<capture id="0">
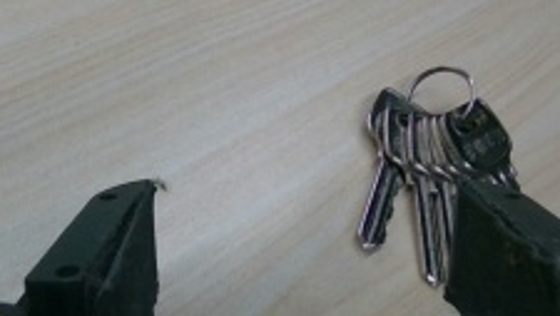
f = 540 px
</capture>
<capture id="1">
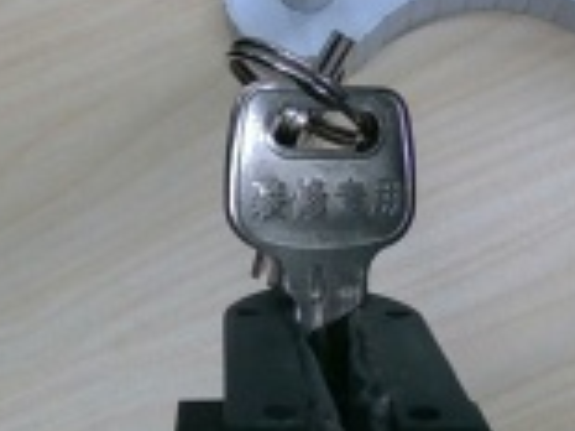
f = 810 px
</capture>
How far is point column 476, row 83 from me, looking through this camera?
28.6 cm
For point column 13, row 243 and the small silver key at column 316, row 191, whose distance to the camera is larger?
Point column 13, row 243
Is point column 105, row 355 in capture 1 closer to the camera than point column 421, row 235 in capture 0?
No
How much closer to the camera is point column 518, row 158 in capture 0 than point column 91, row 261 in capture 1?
8.4 cm
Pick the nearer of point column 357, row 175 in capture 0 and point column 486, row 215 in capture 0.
Point column 486, row 215 in capture 0
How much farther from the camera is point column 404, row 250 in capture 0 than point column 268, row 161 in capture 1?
3.3 cm
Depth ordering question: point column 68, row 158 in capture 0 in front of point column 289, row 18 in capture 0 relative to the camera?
Yes
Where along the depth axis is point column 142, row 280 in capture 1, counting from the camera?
26.7 cm
